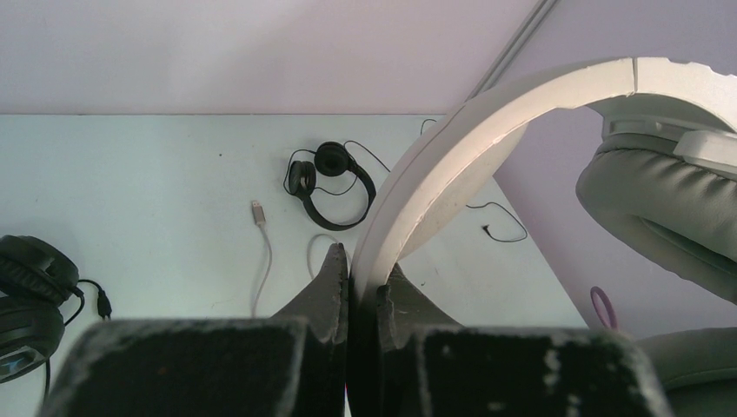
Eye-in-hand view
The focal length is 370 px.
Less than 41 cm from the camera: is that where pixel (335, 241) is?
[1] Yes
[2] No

2

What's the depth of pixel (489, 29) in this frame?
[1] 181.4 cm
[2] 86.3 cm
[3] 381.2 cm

2

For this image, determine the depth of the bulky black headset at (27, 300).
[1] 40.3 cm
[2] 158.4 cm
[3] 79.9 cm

1

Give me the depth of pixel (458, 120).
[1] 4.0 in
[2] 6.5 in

1

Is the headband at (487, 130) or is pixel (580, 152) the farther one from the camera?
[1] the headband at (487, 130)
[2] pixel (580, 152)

2

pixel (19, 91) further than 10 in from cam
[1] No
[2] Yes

2

